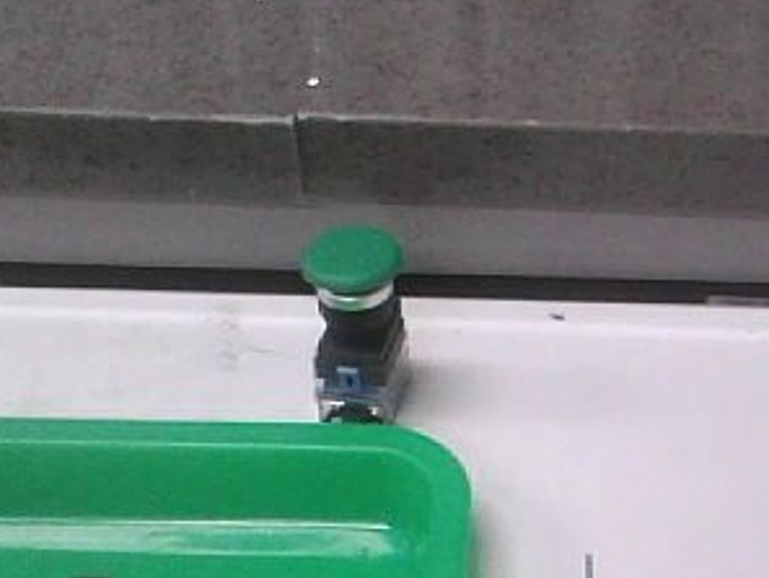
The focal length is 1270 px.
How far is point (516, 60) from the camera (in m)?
0.563
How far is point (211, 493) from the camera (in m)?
0.467
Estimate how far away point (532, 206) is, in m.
0.546
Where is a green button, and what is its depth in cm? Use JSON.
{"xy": [350, 257], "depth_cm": 48.0}
